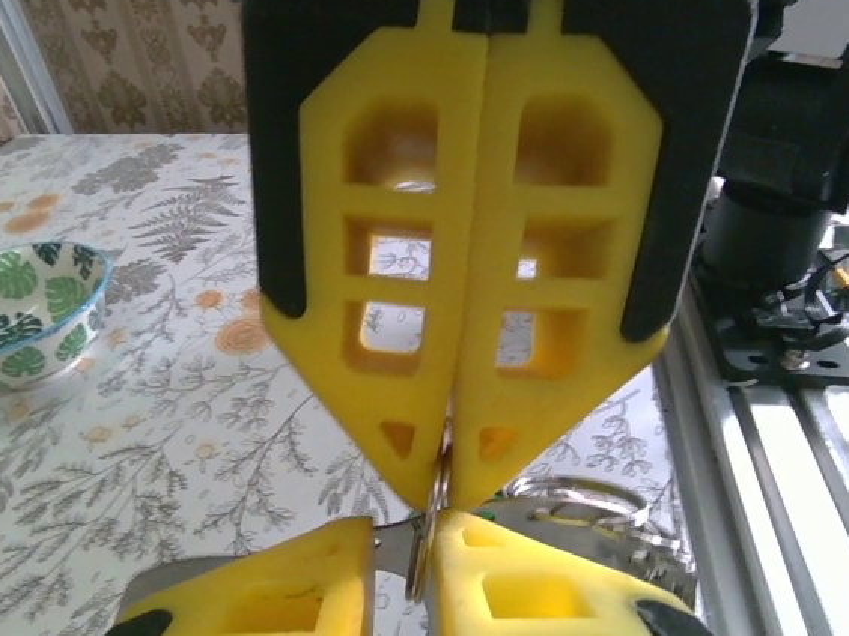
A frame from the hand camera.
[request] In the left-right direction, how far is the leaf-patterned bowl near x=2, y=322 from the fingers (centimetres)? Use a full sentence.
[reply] Measured sideways from the fingers, the position of the leaf-patterned bowl near x=2, y=322 is 26.4 cm to the left.
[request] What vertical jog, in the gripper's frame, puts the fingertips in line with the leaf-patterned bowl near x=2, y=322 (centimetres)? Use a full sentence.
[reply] The up/down move of the end effector in its own frame that lines it up with the leaf-patterned bowl near x=2, y=322 is 9.6 cm down.
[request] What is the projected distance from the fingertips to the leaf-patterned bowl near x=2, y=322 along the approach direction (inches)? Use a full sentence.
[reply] The axial distance from the jaws to the leaf-patterned bowl near x=2, y=322 is 11.1 in.
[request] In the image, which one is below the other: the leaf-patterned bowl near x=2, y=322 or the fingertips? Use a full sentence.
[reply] The fingertips appear below the leaf-patterned bowl near x=2, y=322 in the image.
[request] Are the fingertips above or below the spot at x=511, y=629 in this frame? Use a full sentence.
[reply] The fingertips appear above the spot at x=511, y=629 in the frame.
